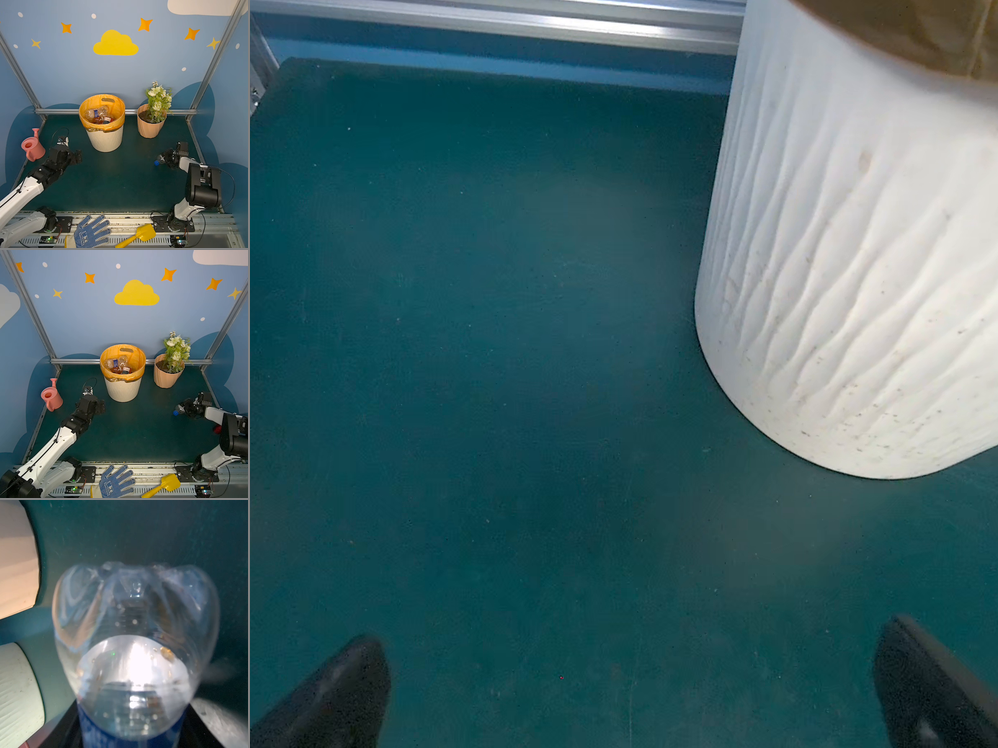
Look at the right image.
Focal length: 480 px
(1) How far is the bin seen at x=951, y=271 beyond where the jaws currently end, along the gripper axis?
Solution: about 9.1 cm
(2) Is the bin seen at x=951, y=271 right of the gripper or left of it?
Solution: right
